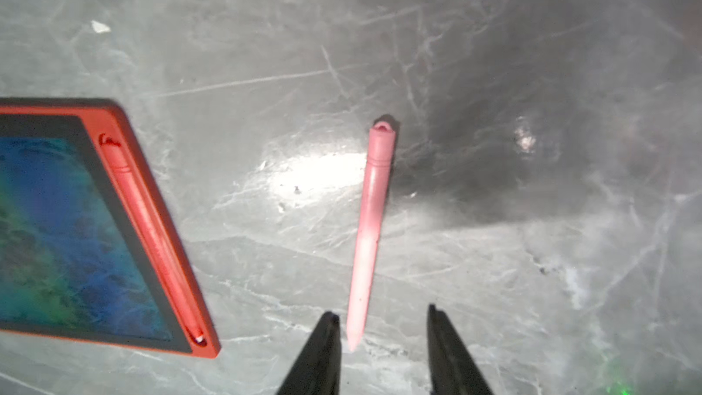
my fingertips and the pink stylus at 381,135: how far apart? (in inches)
~2.4 inches.

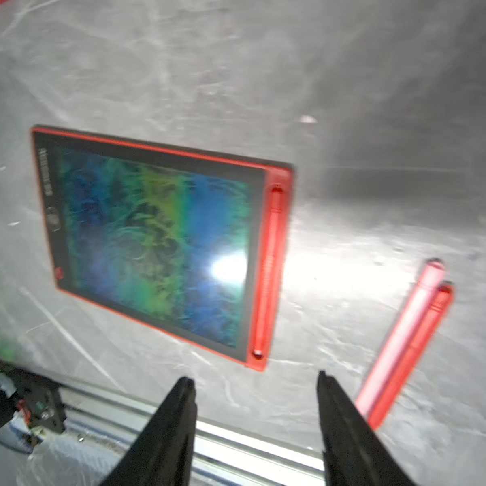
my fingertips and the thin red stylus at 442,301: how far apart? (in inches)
~5.0 inches.

